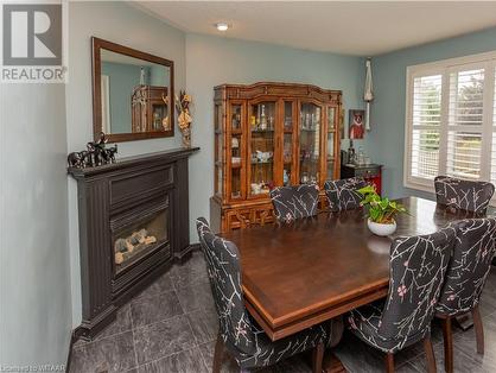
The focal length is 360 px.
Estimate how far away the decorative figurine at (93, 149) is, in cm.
257.2
